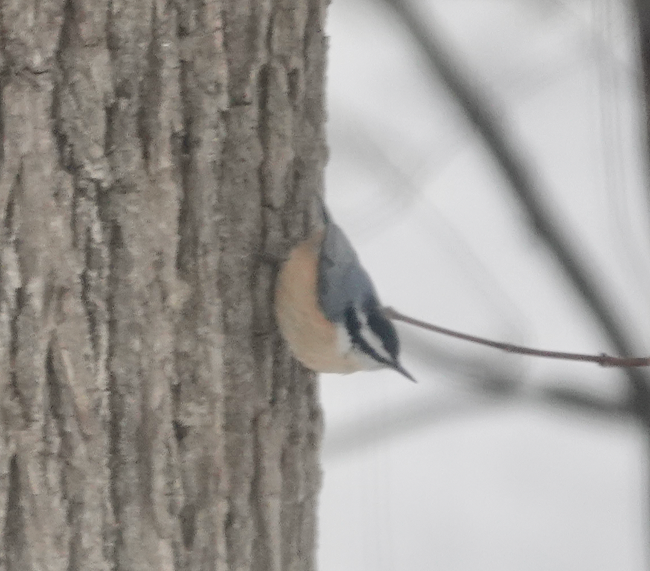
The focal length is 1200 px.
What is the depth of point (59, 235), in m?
0.566
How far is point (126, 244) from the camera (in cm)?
57.9
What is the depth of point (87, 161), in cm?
56.6
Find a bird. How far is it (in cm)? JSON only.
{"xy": [333, 307], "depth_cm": 63.8}
